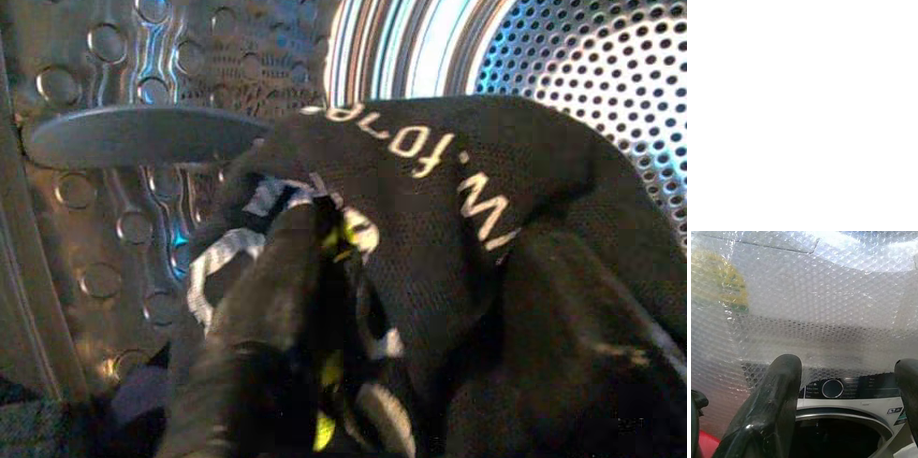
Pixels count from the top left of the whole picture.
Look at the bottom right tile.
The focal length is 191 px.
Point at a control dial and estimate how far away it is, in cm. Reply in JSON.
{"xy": [831, 389], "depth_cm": 45.1}
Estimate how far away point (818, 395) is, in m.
0.459
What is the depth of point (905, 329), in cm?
33.5
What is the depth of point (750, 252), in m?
0.236
